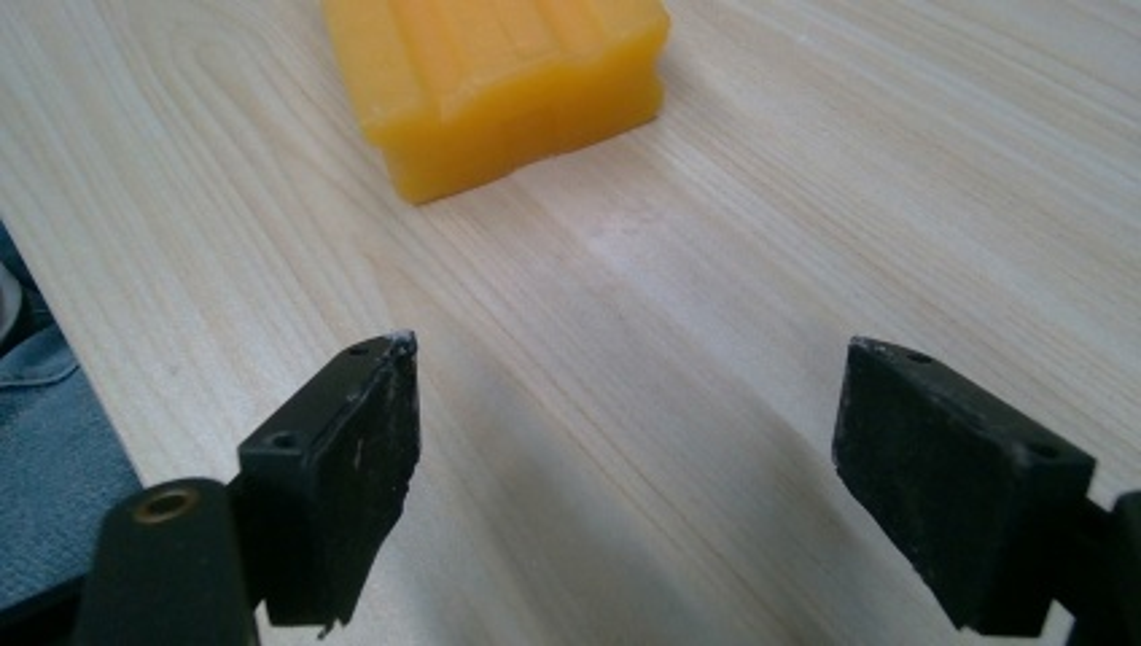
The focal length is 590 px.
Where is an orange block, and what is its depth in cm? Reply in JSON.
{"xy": [499, 82], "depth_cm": 12.5}
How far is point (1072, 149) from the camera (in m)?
0.138
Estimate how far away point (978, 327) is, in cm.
12.4
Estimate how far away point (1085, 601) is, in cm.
6.0
